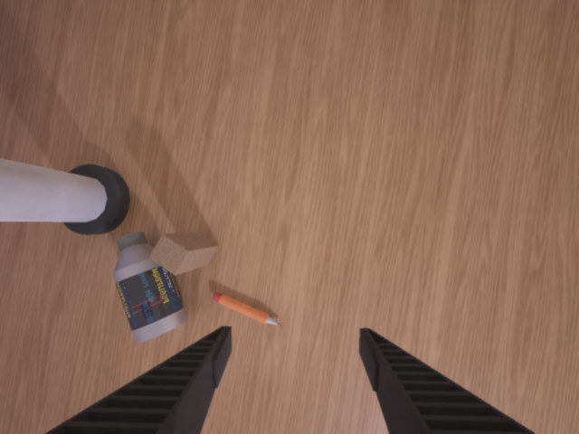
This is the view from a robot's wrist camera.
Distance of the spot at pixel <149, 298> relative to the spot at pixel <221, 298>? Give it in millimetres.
77
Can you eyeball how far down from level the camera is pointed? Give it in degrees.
84
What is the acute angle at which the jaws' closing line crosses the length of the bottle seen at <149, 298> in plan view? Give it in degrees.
68
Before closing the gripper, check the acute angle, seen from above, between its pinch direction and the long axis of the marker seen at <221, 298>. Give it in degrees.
21
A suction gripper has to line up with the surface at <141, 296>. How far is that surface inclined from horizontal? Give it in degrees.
18
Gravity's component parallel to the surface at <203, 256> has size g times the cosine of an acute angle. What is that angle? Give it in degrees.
0
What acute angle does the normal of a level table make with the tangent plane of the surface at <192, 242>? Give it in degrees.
0
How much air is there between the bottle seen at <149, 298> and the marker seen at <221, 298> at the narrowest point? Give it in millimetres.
34
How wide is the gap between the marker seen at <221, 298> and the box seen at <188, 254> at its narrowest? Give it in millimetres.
35
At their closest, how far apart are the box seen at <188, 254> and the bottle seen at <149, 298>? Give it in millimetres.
17
